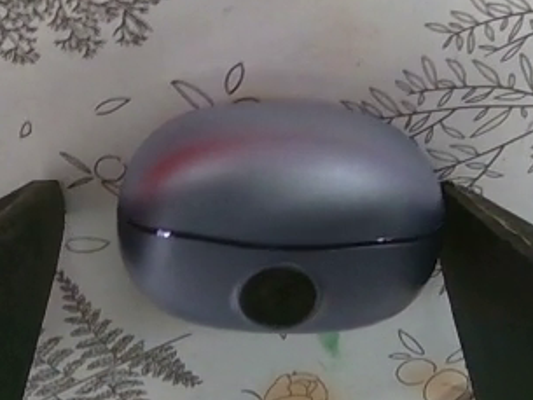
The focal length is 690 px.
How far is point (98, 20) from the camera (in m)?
0.14
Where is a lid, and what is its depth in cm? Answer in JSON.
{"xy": [271, 172], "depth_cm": 12.0}
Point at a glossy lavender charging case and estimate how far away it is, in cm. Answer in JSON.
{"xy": [275, 215], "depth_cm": 12.1}
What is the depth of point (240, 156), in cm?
12.1
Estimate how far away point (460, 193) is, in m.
0.14
